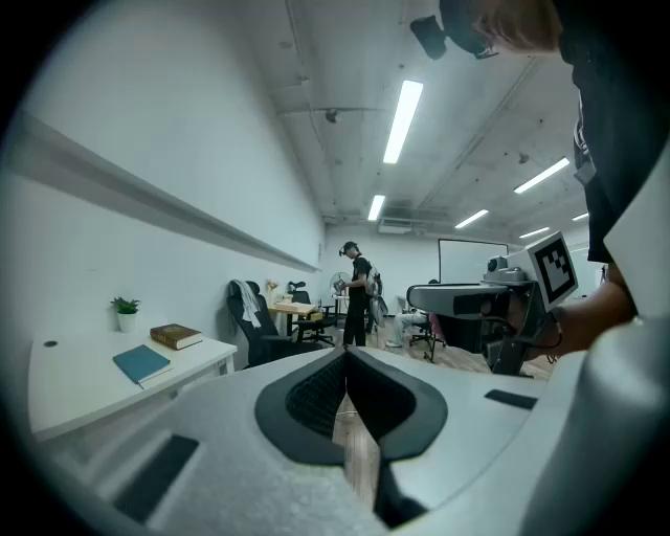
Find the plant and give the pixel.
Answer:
[125, 311]

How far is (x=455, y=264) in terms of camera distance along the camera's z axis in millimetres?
1834

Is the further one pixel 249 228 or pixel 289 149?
pixel 289 149

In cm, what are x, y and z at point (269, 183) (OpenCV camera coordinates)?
(-81.9, -99.7, 165.1)

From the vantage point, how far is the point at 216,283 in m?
1.16

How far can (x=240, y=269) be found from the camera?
4.886ft

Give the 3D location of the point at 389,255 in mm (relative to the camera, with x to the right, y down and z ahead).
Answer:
(1648, -391, 4979)

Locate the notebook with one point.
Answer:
(142, 364)

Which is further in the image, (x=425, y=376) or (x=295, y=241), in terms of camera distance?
(x=295, y=241)

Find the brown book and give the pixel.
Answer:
(175, 335)

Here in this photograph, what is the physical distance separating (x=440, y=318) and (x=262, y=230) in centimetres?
180.5

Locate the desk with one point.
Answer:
[63, 393]

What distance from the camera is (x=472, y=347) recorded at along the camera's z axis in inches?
5.93

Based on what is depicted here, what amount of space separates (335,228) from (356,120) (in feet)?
11.87

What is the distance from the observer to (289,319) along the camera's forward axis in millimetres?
2086

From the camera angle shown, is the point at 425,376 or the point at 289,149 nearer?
the point at 425,376

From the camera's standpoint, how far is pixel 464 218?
14.249ft

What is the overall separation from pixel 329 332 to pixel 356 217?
341.6 centimetres

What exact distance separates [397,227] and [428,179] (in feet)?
5.91

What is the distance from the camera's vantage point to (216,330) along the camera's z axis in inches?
44.37

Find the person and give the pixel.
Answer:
(359, 297)

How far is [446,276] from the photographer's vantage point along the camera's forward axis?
1.84 m
